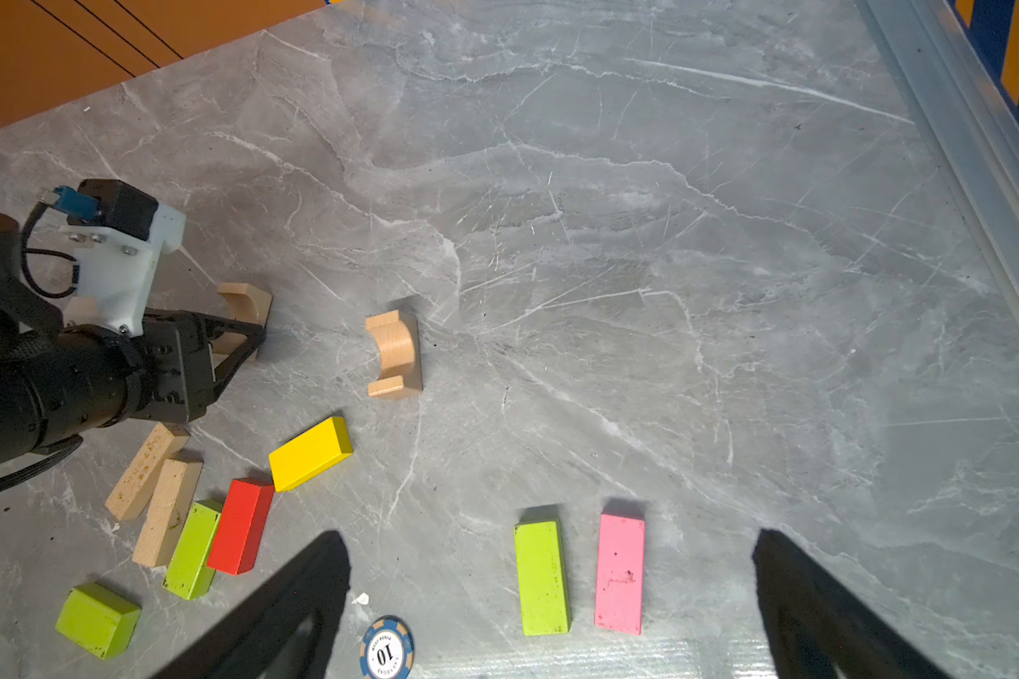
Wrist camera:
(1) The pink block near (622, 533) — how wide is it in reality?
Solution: 2.8 cm
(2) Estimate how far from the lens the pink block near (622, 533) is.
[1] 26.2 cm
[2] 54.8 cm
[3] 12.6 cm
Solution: [1]
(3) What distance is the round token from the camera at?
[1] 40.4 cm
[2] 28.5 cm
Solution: [2]
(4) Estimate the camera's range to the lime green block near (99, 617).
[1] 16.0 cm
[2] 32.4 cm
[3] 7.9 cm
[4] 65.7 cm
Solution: [2]
